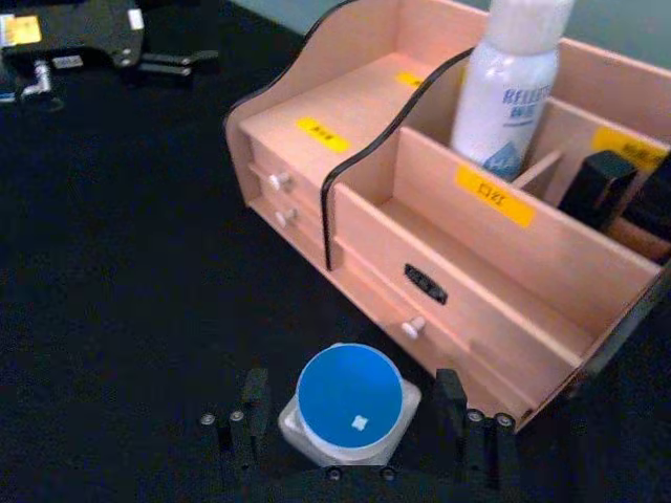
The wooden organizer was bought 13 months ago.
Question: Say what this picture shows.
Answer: A gripper is positioned around a small container with a round blue top, next to a pale wooden desktop organizer on a dark surface.

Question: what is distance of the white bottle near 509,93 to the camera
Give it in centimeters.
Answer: 20.4

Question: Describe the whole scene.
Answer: A pale pinkish wooden organizer with small drawers, open compartments and yellow labels stands on a black surface, holding a white bottle and some dark items. In front of it, a round blue-topped container sits between the dark fingers of a gripper. Some dark equipment is visible in the upper left corner.

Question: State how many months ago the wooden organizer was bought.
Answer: The wooden organizer was bought 13 months ago.

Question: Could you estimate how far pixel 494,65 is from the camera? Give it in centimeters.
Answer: 20.3

